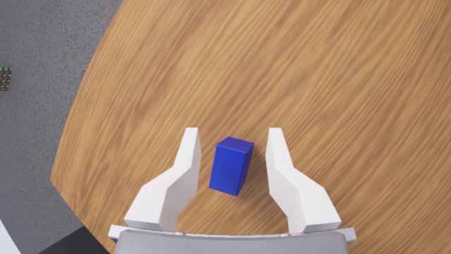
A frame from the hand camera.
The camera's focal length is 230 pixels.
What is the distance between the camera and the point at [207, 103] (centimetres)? Roughly 17.4 cm.
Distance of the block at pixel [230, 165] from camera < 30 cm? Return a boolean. True
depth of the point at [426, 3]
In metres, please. Roughly 0.113 m.
